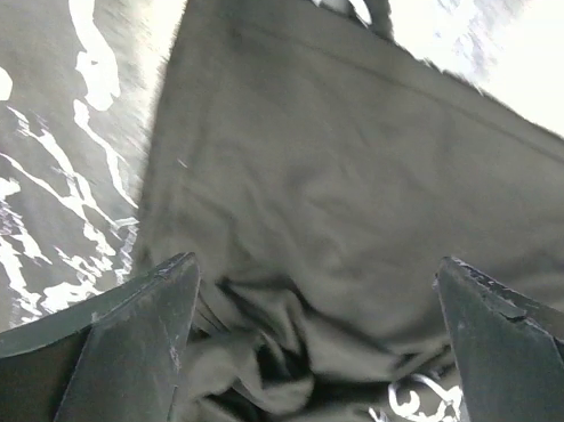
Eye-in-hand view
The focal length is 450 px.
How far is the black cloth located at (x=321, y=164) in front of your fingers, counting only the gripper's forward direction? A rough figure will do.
0.08 metres
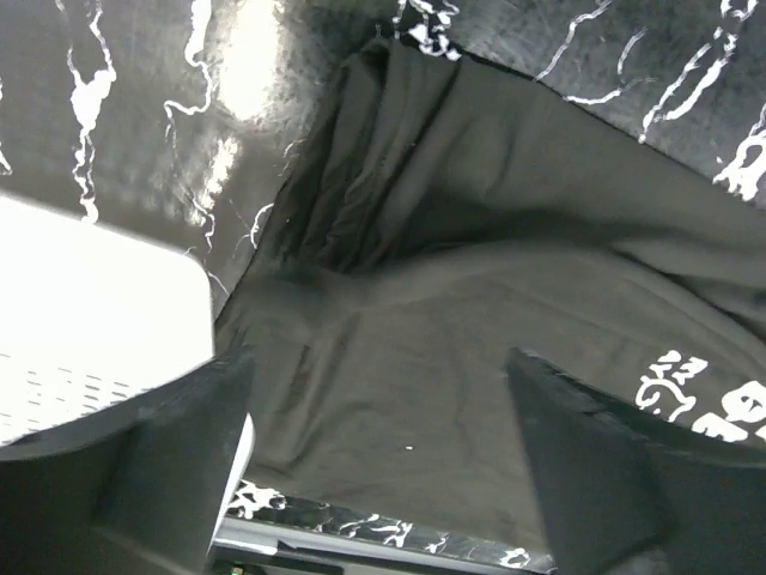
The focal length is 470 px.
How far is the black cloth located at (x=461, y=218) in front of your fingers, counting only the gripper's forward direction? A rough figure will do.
0.09 metres
